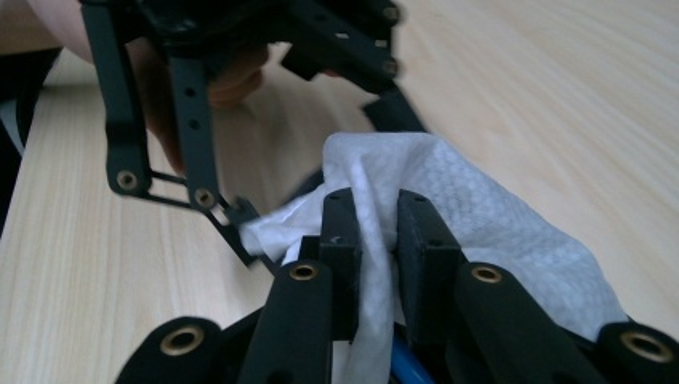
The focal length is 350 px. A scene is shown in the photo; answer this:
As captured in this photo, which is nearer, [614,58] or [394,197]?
[394,197]

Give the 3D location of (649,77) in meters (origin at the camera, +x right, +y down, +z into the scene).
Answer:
(0.169, -0.063, 0.187)

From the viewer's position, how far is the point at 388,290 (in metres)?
0.08

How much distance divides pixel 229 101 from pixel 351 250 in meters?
0.13

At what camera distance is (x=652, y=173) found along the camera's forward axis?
0.15 metres

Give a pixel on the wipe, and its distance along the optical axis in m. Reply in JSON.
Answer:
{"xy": [481, 215], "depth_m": 0.100}

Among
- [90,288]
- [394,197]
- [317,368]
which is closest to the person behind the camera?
[317,368]

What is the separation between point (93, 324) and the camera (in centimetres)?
14.0

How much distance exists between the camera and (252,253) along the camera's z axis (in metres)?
0.10

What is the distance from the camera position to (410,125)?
0.14 metres

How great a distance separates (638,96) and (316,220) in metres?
0.19

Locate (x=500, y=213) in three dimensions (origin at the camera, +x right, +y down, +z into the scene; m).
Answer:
(0.047, 0.006, 0.100)

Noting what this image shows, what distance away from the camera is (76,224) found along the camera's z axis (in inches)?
6.71

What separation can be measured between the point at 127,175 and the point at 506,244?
0.368ft

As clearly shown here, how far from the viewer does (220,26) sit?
0.359 ft

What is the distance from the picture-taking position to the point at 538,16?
0.23 m

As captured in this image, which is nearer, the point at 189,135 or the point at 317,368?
the point at 317,368

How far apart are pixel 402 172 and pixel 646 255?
10.8cm
